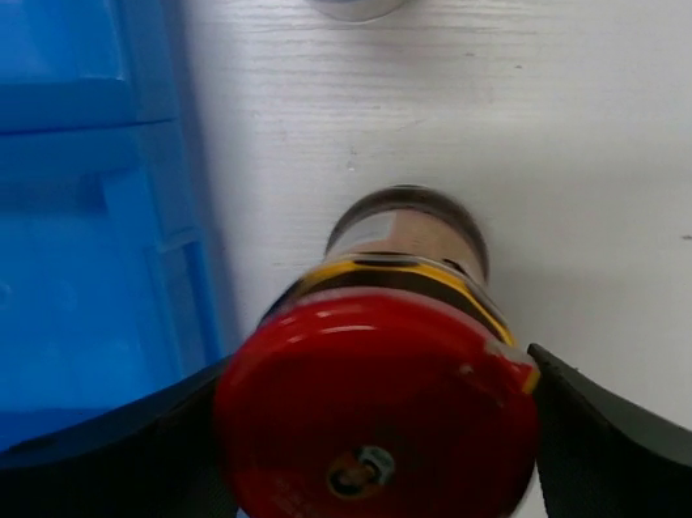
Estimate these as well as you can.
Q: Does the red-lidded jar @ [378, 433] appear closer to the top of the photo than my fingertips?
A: No.
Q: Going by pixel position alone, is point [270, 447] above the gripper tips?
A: No.
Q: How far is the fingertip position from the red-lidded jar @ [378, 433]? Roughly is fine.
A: It's 5 centimeters.
